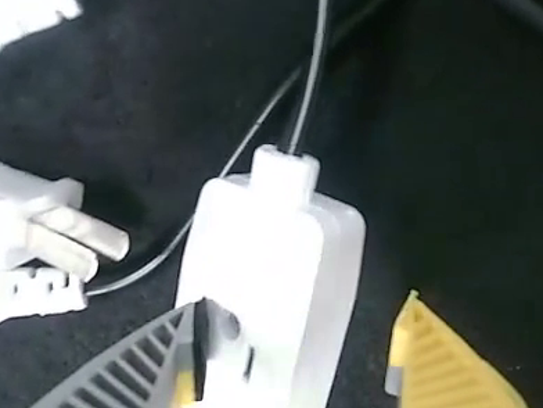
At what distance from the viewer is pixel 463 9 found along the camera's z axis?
11.7 centimetres

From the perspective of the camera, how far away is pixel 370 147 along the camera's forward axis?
4.88 inches

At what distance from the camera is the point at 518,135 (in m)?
0.12

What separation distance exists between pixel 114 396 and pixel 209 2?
0.07 m

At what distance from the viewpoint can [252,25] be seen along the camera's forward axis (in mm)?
117

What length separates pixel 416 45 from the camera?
0.12 m

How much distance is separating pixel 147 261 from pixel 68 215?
0.02 metres

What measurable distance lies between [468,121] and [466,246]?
0.03 meters

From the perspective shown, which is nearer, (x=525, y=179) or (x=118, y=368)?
(x=118, y=368)

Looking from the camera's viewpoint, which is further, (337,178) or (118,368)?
(337,178)

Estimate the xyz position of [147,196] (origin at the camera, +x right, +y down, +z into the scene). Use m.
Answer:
(-0.025, -0.002, 0.126)

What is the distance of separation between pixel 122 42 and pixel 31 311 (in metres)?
0.06

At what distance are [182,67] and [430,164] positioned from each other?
0.05 m

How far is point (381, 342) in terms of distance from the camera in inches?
5.31

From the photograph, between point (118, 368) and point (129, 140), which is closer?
point (118, 368)

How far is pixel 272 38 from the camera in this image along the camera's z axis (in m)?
0.12

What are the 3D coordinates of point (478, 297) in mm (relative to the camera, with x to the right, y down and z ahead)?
(42, 19, 132)

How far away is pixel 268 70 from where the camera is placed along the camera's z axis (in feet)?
0.39

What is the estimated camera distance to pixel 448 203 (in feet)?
0.42

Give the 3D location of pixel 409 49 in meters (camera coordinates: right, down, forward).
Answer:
(0.025, -0.028, 0.119)

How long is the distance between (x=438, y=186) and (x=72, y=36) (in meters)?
0.08
